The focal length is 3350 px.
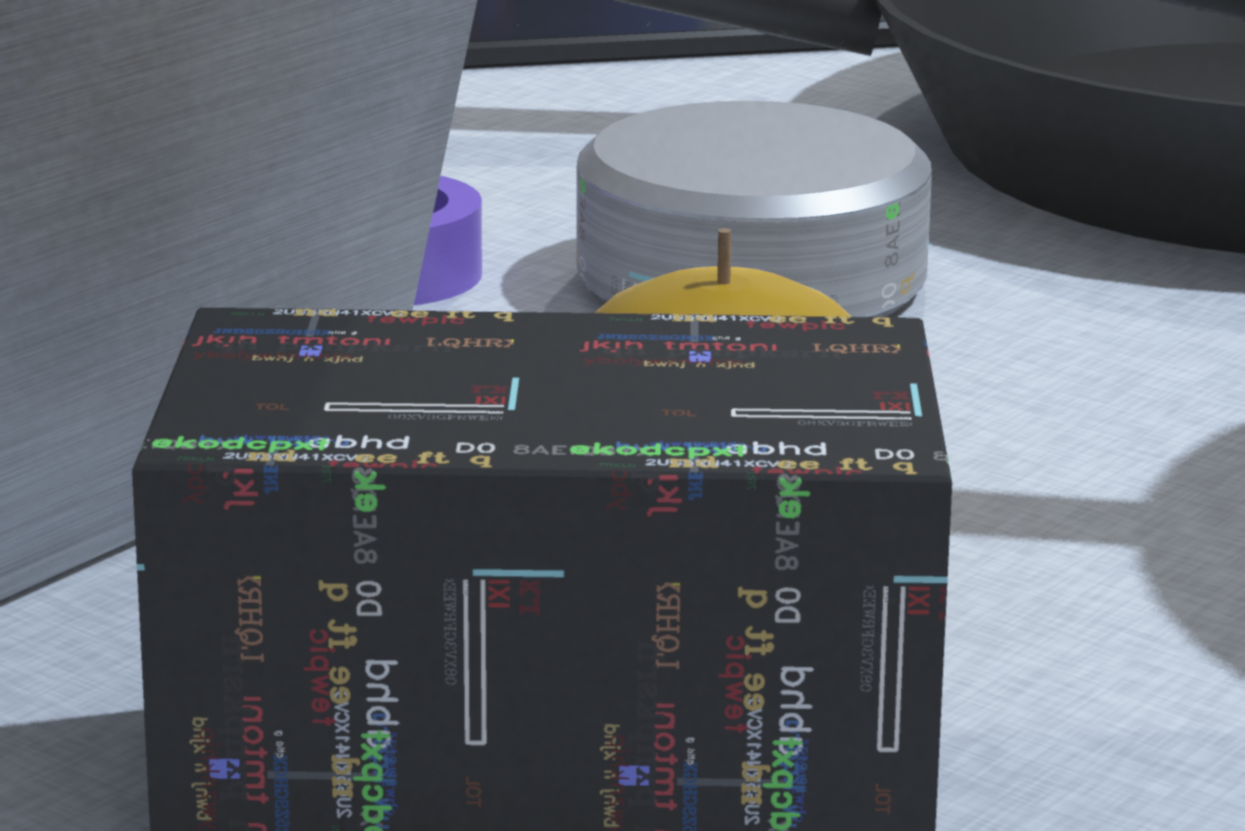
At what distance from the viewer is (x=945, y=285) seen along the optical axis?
814 millimetres

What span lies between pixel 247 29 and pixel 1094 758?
7.98 inches

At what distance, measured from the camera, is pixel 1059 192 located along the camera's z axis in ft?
2.810

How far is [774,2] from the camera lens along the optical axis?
91.0 centimetres

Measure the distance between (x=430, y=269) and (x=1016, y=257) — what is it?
149mm

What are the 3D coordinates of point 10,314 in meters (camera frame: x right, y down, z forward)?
(-0.110, -0.018, 0.600)

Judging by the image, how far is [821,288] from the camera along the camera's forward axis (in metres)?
0.772

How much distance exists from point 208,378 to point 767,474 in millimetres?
97

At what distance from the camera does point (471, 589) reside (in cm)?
51.5

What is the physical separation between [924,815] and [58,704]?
16.6cm

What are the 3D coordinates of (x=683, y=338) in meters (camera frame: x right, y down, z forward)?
(0.010, -0.013, 0.562)

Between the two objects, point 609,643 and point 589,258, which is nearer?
point 609,643

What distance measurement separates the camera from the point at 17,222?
1.933ft

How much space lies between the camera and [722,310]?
2.011 feet

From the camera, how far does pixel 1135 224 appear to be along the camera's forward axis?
846 mm

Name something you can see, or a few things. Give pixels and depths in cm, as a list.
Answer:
- can (764, 186): 77.2 cm

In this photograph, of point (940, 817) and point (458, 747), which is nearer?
point (458, 747)

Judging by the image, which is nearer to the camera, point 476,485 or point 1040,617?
point 476,485
